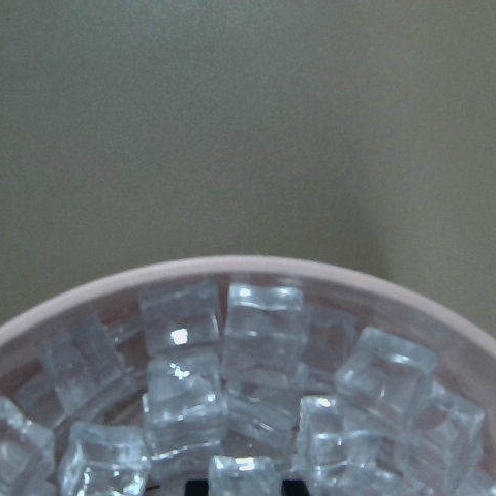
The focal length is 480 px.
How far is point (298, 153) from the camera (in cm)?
20.5
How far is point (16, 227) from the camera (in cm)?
20.4
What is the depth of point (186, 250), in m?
0.21
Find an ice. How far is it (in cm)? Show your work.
Position in the image: (105, 462)
Edge pixels: (62, 458), (149, 458)
Span in pixels = 149 − 62 = 87 px
Physical span ≈ 2.7 cm
Distance = focal length × physical span / span in pixels = 480 × 2.7 / 87 = 14.9 cm
